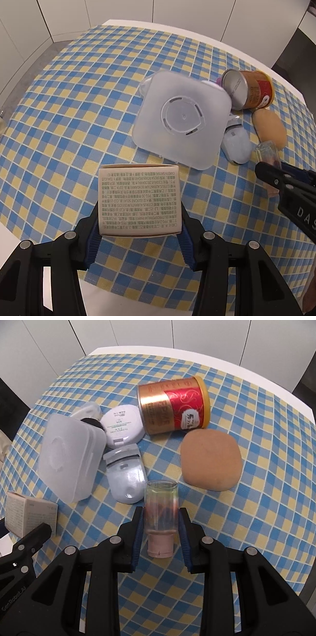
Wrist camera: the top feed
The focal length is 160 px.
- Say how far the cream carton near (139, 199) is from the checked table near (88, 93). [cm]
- 15.9 cm
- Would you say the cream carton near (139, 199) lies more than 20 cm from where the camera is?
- no
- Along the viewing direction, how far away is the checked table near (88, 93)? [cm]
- 17.7 cm
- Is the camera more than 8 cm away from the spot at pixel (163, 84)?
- yes
